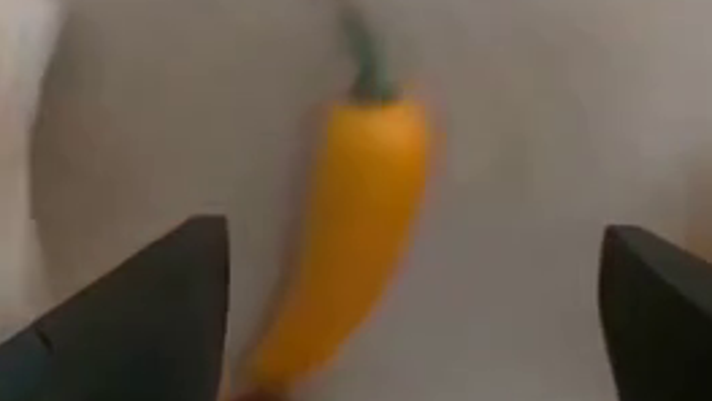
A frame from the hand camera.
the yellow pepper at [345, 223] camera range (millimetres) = 128
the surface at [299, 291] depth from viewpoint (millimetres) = 137
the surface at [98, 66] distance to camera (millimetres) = 121
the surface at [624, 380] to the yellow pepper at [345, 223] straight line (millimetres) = 44
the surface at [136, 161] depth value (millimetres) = 128
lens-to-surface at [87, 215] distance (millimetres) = 130
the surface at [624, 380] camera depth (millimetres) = 102
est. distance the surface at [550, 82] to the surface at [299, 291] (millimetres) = 50
